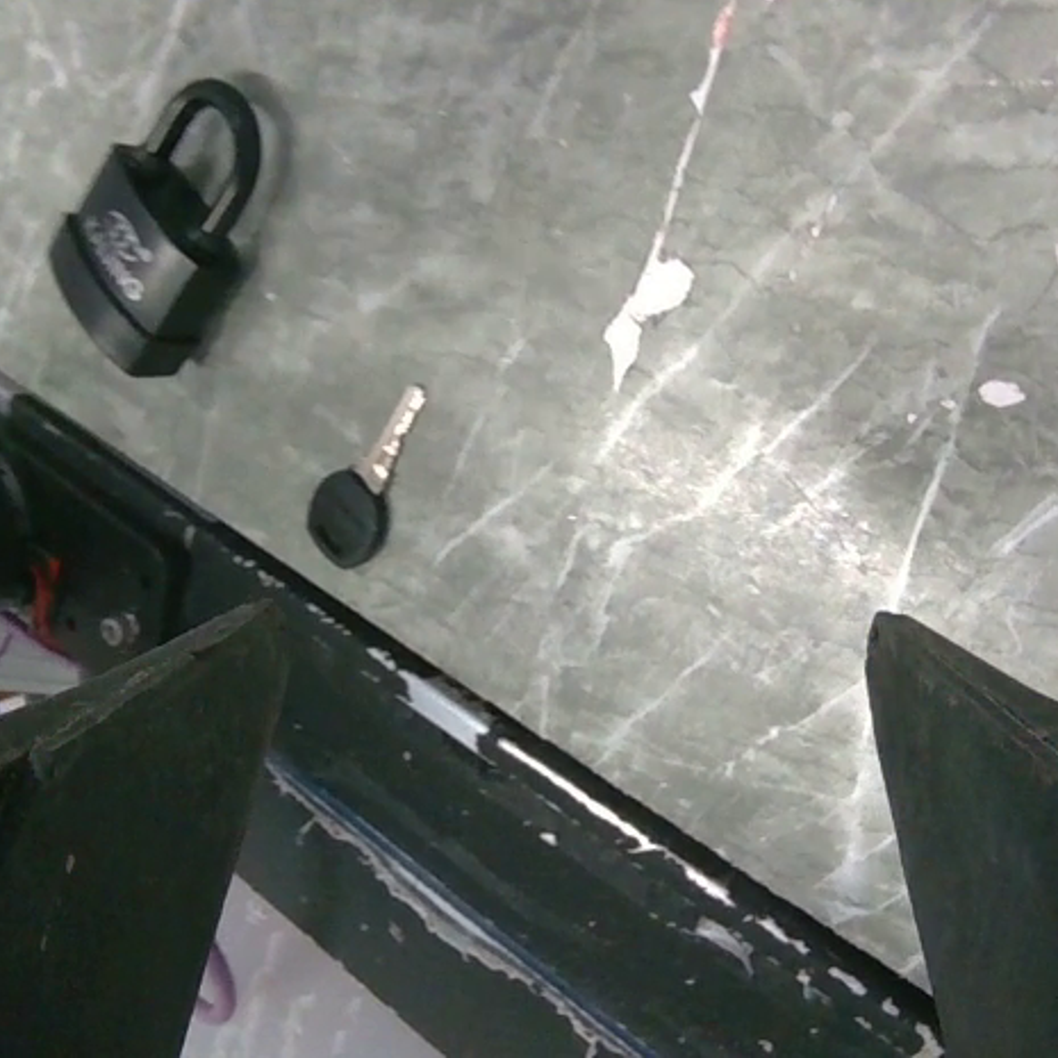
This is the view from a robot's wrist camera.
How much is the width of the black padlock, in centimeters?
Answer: Around 5.1 centimeters
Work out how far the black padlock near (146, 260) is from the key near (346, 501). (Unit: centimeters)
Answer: Around 9.3 centimeters
